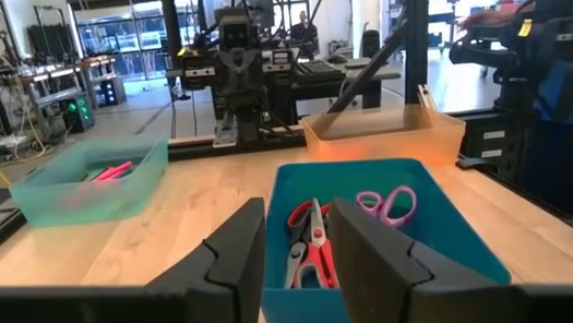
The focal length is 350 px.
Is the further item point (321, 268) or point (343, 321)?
point (321, 268)

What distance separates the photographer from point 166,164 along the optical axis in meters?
0.722

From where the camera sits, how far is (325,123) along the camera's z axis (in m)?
0.764

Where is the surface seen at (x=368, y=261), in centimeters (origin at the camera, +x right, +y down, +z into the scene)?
(1.8, 2.2, 7.8)

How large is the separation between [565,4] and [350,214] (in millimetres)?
879

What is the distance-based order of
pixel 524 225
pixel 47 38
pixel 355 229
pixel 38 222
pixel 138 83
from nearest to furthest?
pixel 355 229 < pixel 524 225 < pixel 38 222 < pixel 47 38 < pixel 138 83

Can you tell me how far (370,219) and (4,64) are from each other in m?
5.175

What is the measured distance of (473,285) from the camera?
0.197 ft

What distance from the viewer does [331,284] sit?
1.123 feet

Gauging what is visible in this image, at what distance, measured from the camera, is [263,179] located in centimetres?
62.7

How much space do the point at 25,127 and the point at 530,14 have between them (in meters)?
5.076

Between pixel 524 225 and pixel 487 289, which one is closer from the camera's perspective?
pixel 487 289

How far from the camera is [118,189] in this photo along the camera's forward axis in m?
0.510

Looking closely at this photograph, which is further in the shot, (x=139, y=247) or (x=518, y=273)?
(x=139, y=247)

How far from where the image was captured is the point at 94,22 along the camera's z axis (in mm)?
4871

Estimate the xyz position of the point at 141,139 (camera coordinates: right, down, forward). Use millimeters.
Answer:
(-308, -47, 729)

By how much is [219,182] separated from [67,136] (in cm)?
485.0

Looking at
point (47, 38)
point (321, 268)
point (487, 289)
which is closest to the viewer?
point (487, 289)

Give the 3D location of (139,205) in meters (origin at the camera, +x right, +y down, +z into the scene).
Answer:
(-0.232, 0.069, 0.543)

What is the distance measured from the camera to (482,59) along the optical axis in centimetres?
82.8

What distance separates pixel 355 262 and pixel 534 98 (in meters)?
0.898

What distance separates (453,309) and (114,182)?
53.1 centimetres

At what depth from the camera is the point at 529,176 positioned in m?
0.892
